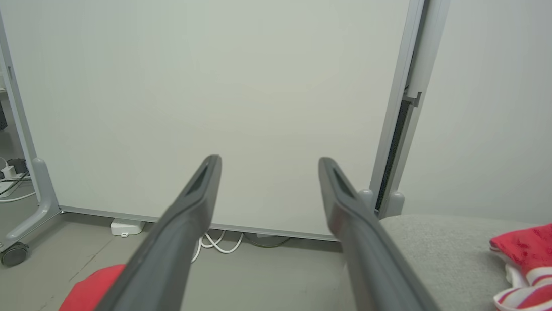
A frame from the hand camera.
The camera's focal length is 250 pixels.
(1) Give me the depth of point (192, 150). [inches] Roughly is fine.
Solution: 26
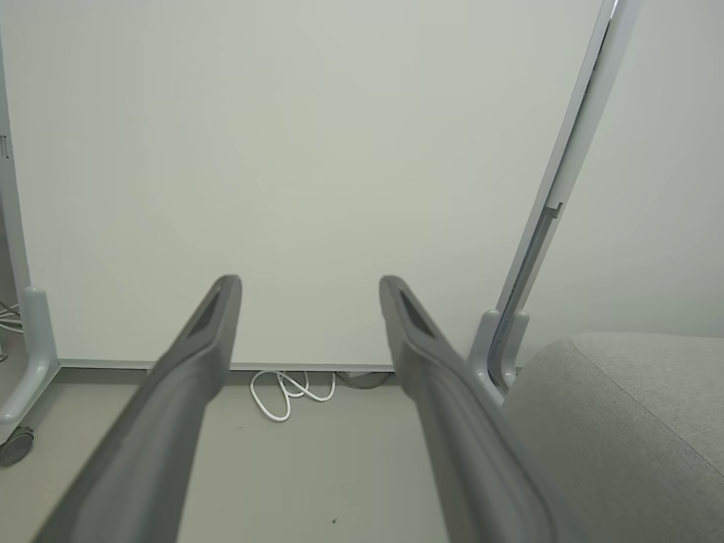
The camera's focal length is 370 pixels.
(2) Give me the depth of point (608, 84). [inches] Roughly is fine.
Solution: 29
